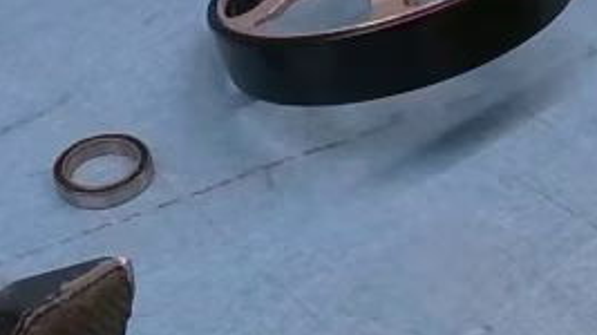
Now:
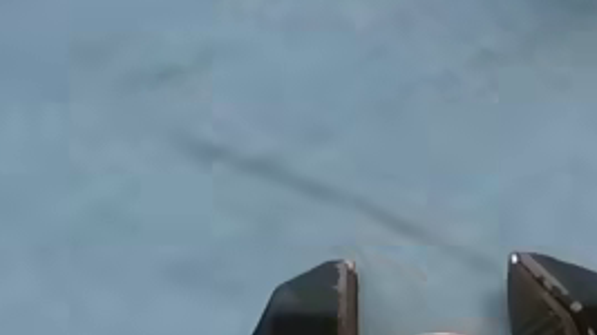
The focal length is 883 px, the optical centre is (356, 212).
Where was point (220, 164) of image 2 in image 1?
out of view
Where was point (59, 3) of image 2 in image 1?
out of view
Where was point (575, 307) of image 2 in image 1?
on the gripper
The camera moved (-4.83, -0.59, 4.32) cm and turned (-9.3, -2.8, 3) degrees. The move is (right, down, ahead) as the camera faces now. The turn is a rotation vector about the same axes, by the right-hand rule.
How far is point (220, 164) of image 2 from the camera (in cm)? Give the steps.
Match in image 1: out of view, so can't triangulate
Depth ≈ 12.4 cm
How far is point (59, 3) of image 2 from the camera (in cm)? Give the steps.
Match in image 1: out of view, so can't triangulate
Depth ≈ 15.1 cm
